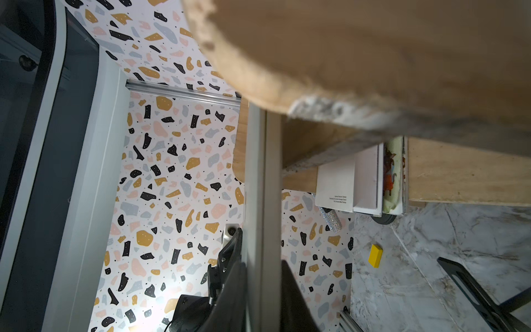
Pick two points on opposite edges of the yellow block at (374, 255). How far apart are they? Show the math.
True size: about 6.4 cm
Edges: (372, 265), (378, 245)
Apparent size = sqrt((378 - 372)^2 + (265 - 245)^2) = 21 px
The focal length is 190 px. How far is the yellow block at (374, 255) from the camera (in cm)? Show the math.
Distance from the camera = focal length * true size / apparent size = 190 * 6.4 / 21 = 57.9 cm
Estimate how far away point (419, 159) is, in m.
0.260
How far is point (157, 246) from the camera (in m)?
0.723
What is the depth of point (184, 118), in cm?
76.7
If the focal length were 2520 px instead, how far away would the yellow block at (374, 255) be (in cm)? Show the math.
Distance from the camera = focal length * true size / apparent size = 2520 * 6.4 / 21 = 768.0 cm
